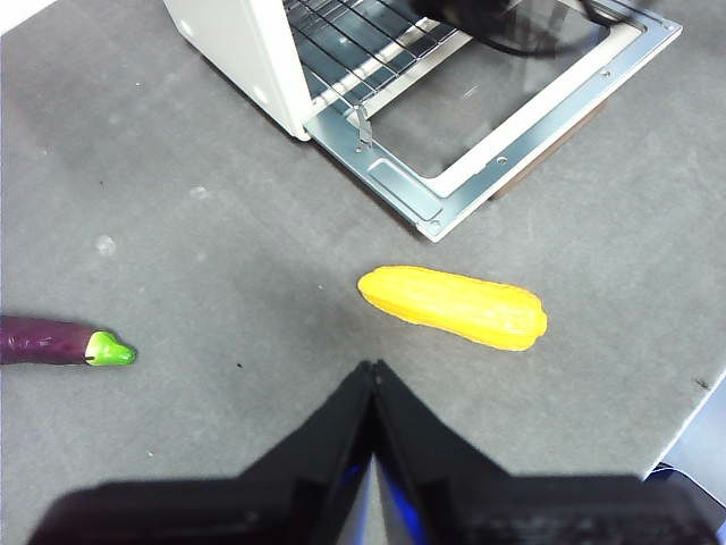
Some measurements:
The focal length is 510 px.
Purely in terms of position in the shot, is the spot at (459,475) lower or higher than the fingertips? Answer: Lower
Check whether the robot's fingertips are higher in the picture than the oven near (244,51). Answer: No
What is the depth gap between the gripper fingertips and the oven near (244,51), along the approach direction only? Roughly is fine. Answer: 33 cm
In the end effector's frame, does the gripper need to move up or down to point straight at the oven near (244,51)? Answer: Up
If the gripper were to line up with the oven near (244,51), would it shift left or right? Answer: Left
